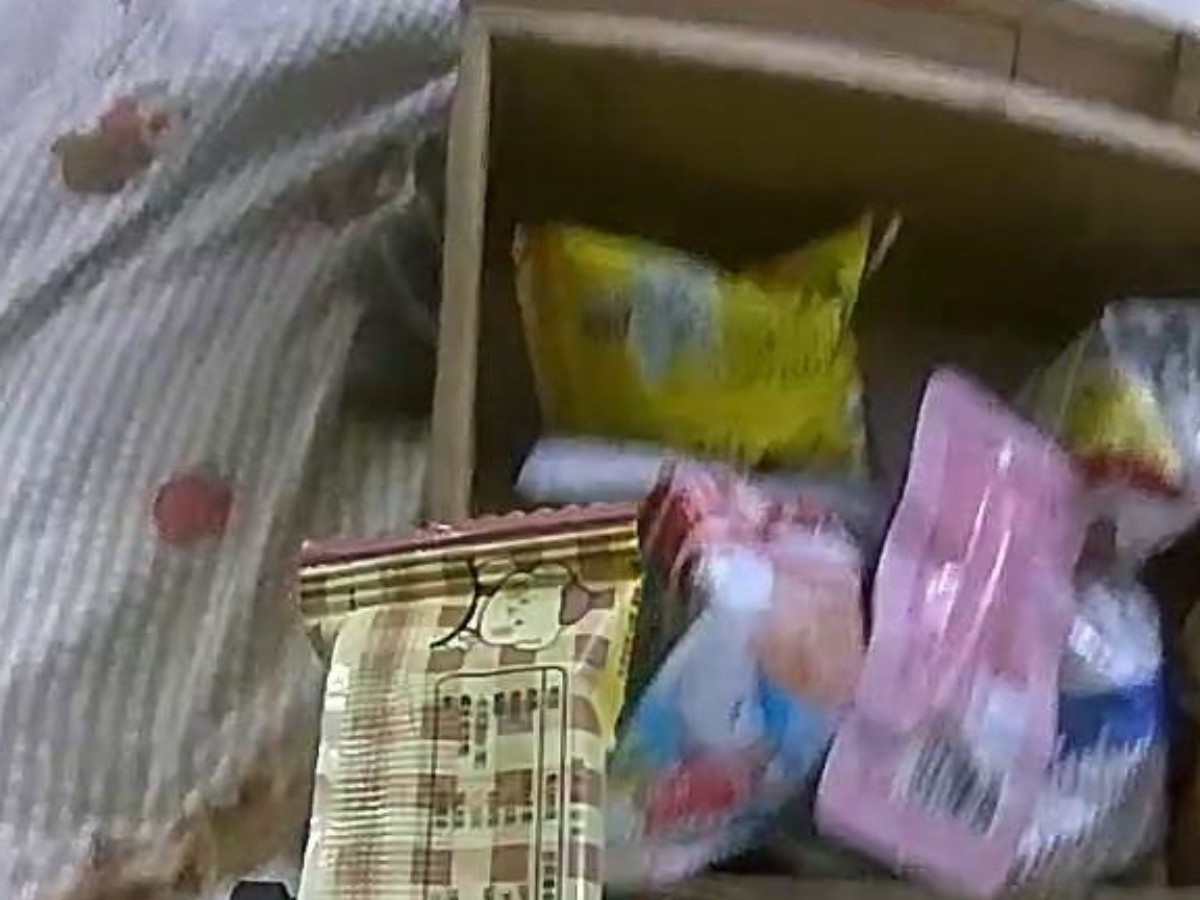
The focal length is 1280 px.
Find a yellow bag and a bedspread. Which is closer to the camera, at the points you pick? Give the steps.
Yellow bag: pixel (651, 344), depth: about 29.1 cm
Bedspread: pixel (26, 186), depth: about 38.3 cm
Comparison: 29.1 < 38.3
Closer to the camera: yellow bag
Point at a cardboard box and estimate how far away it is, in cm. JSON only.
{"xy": [719, 90], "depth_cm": 27.5}
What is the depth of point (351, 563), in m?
0.134
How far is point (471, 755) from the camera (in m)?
0.119
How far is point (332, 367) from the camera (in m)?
0.379
